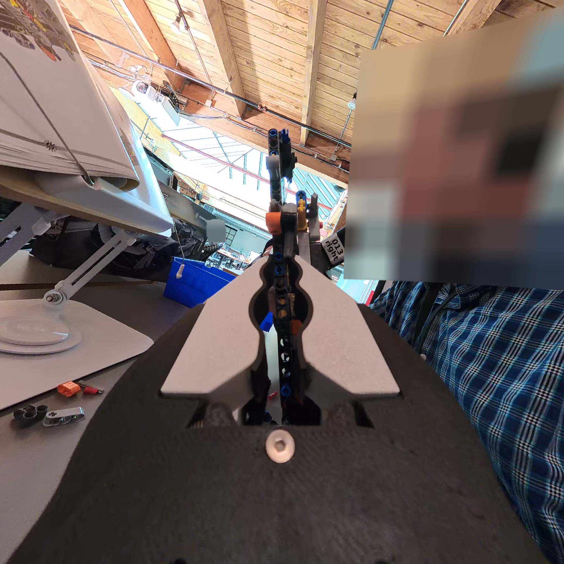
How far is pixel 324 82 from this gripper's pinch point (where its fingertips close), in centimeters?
397.7

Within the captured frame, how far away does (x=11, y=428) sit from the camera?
0.532 ft

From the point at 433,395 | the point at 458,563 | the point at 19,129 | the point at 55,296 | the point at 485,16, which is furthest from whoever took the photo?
the point at 485,16

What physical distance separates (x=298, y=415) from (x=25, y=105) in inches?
8.81

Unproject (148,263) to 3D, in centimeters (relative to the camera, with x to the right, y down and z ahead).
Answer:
(-36.9, -5.1, 65.4)

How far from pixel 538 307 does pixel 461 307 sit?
0.08 meters

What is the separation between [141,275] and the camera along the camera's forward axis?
25.68 inches

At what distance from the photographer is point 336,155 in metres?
4.17

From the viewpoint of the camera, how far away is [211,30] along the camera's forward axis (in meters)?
2.76

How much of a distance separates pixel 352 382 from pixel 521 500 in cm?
23.0

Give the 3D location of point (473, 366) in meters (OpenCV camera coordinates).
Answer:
(0.195, 0.086, 0.240)

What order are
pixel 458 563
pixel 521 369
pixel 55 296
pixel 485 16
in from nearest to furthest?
pixel 458 563 → pixel 521 369 → pixel 55 296 → pixel 485 16

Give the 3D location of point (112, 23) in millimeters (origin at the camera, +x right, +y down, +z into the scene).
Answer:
(-2603, -3987, 3644)

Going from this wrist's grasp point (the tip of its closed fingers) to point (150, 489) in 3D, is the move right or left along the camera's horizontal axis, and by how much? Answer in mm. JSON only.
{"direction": "left", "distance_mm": 24}

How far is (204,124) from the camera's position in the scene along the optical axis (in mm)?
4383

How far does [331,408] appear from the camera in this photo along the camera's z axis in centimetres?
6.8

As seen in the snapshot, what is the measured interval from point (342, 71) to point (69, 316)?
12.404ft

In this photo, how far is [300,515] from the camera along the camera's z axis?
0.133ft

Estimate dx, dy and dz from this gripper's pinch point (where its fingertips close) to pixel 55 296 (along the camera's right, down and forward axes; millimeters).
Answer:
(-293, 35, 154)

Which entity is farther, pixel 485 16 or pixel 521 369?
pixel 485 16

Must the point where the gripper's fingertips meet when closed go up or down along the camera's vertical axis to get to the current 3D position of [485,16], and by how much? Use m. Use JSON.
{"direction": "up", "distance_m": 1.879}

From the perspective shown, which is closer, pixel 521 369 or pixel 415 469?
pixel 415 469

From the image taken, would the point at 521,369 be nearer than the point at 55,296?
Yes

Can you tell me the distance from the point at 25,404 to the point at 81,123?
0.21 meters

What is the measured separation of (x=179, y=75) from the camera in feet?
13.41

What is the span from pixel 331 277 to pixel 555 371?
4.86m

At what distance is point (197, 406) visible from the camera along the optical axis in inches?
2.39
